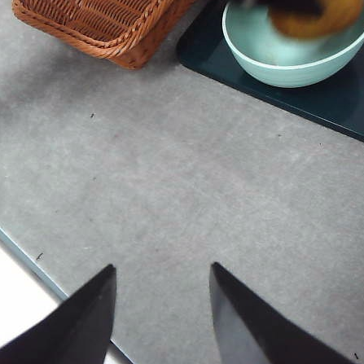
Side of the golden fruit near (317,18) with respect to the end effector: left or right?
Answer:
right
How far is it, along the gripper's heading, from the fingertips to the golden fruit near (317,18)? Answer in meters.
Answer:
0.223 meters
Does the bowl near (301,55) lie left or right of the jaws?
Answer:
right
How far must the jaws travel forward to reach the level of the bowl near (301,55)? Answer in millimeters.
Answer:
260 millimeters
